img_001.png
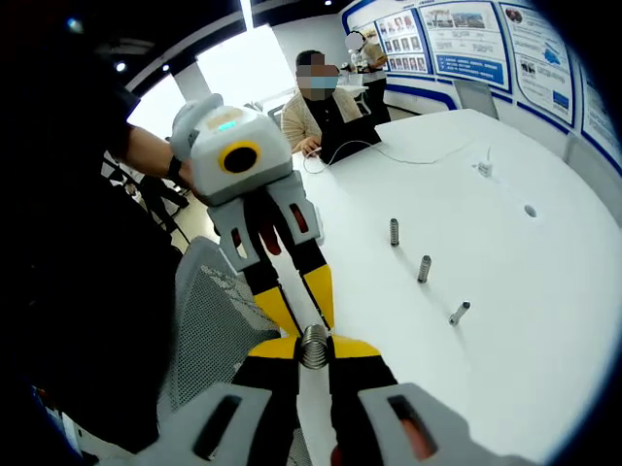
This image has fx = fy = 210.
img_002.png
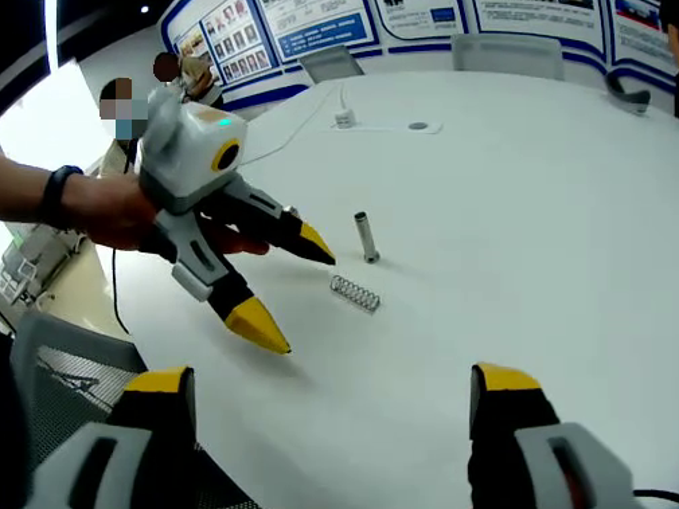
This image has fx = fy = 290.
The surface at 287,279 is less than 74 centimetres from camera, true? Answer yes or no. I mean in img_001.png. yes
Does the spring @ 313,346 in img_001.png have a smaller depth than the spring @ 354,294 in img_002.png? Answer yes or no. yes
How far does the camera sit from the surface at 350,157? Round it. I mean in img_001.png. 61 centimetres
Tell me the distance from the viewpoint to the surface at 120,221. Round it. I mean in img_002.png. 17 centimetres
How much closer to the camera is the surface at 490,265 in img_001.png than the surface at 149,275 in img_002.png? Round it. 14 centimetres
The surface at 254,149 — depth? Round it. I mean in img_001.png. 12 centimetres
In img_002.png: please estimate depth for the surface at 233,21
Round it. 223 centimetres
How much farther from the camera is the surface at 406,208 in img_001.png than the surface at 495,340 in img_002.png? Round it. 20 centimetres
